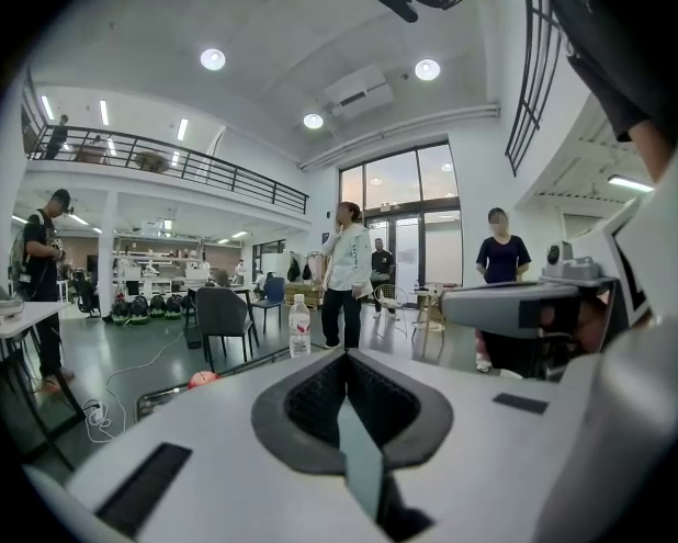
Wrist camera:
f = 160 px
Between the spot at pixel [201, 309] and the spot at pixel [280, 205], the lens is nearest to the spot at pixel [201, 309].
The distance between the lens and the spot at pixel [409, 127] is 329 cm.
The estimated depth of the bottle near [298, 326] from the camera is 50 cm.
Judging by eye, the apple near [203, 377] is 27 cm from the camera.
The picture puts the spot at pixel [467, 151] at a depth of 280 cm.
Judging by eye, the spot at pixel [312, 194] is 550 cm from the camera.
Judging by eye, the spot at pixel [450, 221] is 340 cm from the camera.
